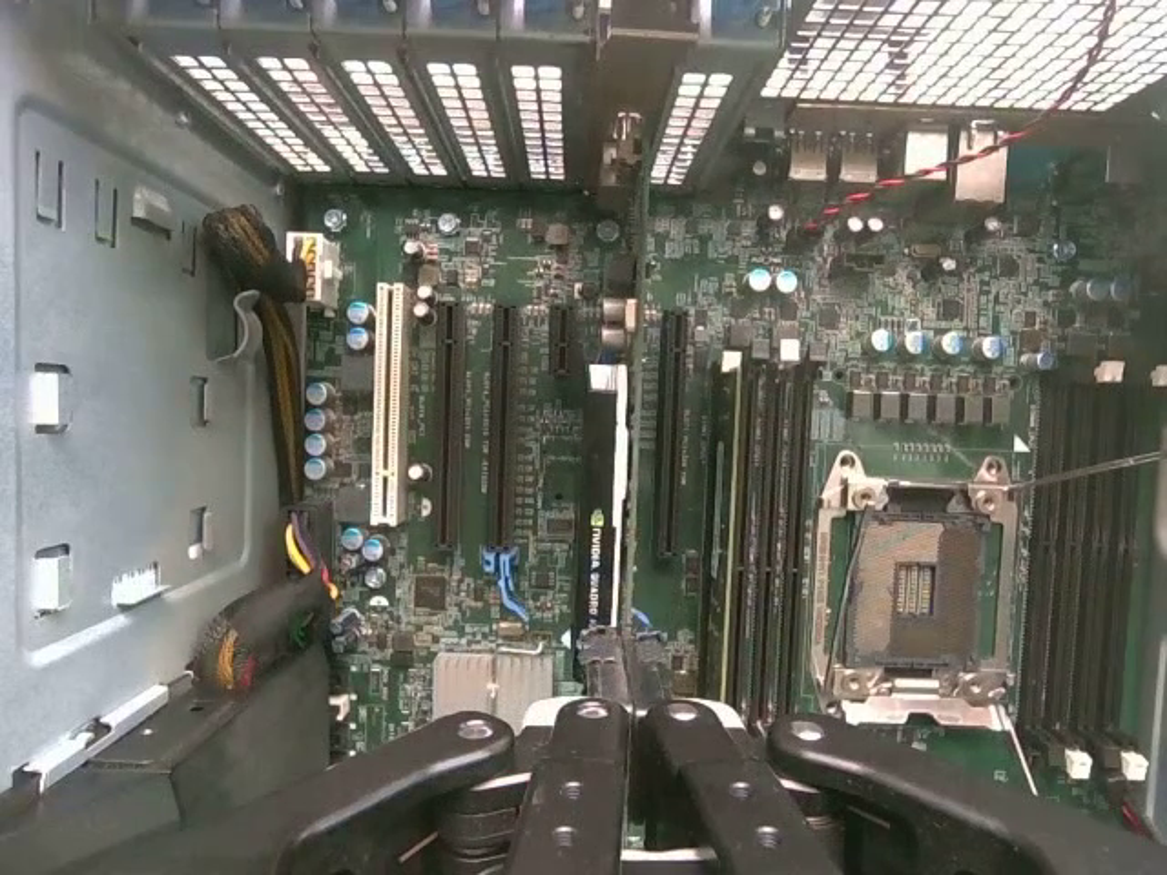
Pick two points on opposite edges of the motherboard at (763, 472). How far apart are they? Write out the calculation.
Actual span ≈ 31.6 cm
Opposite edges: (309, 458), (1150, 485)
Apparent span = √((1150 - 309)² + (485 - 458)²) = 841 px
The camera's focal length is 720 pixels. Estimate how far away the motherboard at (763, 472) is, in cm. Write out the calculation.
Depth = focal length · actual span / apparent span = 720 · 31.6 / 841 = 27.1 cm
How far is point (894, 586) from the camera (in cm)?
26.9
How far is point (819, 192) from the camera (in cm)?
25.5
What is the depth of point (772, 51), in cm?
15.9
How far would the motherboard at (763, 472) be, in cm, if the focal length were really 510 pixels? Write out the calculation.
Depth = focal length · actual span / apparent span = 510 · 31.6 / 841 = 19.2 cm
